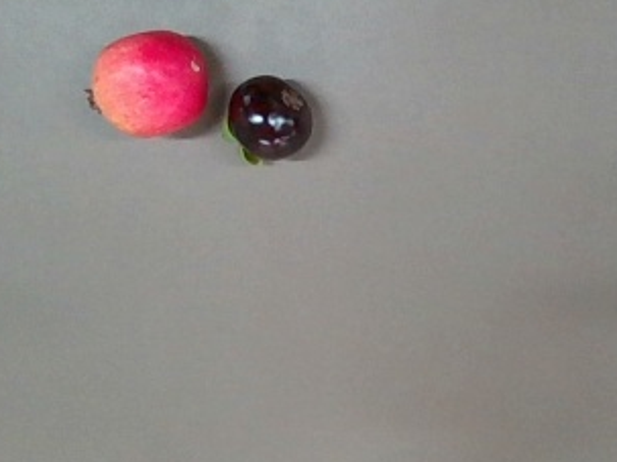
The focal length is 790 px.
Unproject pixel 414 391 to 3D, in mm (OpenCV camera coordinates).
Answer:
(87, 131, 636)

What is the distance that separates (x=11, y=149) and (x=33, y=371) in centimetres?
18.4

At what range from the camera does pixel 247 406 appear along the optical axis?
0.67 meters

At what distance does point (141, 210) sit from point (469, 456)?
13.06 inches

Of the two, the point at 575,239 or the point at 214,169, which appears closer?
the point at 575,239

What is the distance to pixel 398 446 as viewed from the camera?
2.127 ft

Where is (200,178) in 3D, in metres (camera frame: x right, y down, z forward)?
(-0.081, -0.041, 0.636)

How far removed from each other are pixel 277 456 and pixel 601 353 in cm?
28.3

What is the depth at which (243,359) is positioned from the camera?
0.66 meters

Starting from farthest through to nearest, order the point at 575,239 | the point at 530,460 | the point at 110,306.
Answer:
the point at 110,306
the point at 530,460
the point at 575,239

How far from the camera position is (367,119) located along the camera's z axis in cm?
60.1

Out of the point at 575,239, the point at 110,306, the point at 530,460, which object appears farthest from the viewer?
the point at 110,306

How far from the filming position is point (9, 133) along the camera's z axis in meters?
0.66

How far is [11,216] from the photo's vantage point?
672mm

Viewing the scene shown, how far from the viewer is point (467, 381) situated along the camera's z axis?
2.053 ft

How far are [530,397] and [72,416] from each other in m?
0.39

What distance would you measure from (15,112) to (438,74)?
330 millimetres

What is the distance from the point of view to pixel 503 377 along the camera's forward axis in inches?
24.37

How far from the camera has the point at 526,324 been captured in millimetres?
607

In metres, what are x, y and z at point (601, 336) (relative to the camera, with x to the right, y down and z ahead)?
(0.232, 0.084, 0.597)

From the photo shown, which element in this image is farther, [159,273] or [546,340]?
[159,273]

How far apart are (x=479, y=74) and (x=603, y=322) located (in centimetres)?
21.7

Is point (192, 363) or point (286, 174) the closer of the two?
point (286, 174)
